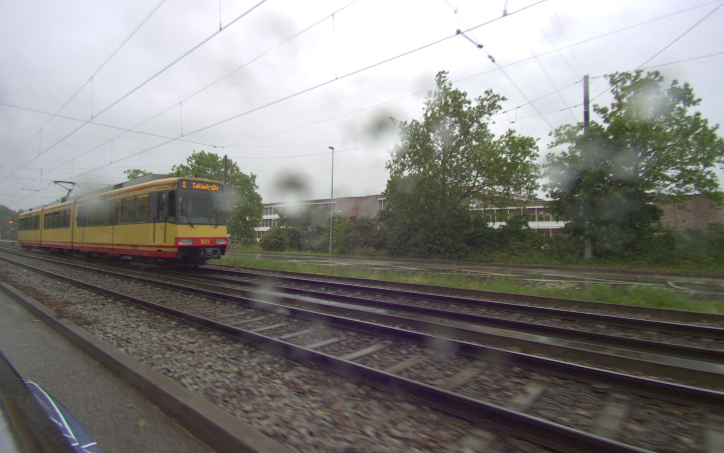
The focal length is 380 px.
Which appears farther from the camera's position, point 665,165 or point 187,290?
point 665,165

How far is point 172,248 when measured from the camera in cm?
1300

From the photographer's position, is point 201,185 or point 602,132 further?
point 602,132

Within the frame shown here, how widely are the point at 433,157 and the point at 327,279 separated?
1748cm

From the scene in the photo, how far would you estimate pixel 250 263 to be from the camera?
16.4 metres

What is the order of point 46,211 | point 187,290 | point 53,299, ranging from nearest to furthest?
point 53,299 < point 187,290 < point 46,211

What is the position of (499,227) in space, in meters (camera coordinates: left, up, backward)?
(-10.43, -0.16, -27.33)

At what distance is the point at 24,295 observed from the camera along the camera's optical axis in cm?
903

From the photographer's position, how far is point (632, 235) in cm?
2274

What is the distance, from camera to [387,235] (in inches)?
1319

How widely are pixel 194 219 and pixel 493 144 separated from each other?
19159mm

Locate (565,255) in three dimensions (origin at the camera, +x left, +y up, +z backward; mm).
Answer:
(-13607, -1907, -24426)

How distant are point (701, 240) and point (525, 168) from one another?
1057 centimetres

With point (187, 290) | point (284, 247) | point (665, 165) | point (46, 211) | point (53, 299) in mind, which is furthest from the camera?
point (284, 247)

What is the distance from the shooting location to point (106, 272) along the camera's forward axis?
52.8 feet

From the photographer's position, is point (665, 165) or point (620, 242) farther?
point (665, 165)

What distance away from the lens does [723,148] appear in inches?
870

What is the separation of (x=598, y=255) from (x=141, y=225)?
27.9m

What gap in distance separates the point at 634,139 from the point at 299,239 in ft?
148

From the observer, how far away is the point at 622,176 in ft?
71.5

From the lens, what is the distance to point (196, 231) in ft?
41.6

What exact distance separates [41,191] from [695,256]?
168 feet

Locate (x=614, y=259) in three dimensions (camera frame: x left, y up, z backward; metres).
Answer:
(-15.56, -2.04, -22.70)
